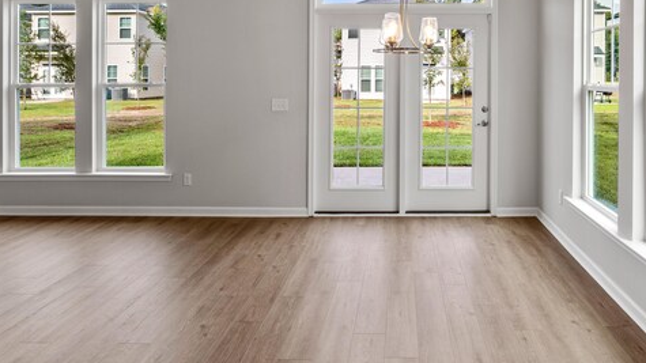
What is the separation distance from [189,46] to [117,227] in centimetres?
196

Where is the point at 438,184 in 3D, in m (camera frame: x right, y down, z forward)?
(1.22, 0.03, 6.79)

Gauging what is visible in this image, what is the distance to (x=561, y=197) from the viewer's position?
5.58 m

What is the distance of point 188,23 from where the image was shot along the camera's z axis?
21.8 feet

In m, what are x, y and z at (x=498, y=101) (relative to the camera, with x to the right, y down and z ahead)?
(1.81, -0.83, 6.59)

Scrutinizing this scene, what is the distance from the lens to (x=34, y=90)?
6958 millimetres

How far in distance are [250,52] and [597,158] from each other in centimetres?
354

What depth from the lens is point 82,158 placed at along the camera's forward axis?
6879mm

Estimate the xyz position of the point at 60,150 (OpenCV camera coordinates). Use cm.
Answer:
(-284, -34, 709)

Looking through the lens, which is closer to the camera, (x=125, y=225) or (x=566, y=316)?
(x=566, y=316)

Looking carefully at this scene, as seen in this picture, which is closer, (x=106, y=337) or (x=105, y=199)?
(x=106, y=337)

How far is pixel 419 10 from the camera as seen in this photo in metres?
6.65

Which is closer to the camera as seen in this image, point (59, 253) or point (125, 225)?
point (59, 253)

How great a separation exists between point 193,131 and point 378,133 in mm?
1928

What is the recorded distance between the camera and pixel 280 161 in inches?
265

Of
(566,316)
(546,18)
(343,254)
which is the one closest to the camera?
(566,316)

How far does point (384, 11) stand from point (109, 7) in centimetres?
290

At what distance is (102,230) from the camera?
20.2ft

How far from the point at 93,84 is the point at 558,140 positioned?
468 centimetres

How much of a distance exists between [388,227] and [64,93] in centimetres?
373

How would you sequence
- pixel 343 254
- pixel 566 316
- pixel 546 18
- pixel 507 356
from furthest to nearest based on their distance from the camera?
pixel 546 18, pixel 343 254, pixel 566 316, pixel 507 356

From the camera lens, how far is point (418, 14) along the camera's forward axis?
668 cm

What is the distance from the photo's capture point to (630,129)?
3840 millimetres
